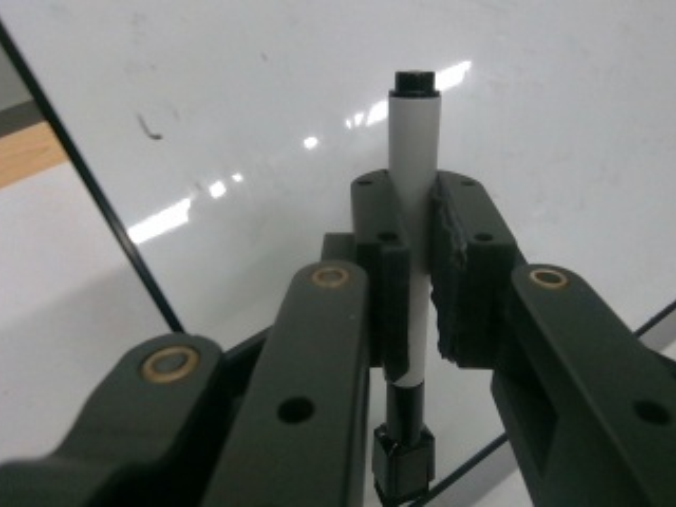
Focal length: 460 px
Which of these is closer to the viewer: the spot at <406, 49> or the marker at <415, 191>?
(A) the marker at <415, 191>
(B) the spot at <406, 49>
(A) the marker at <415, 191>
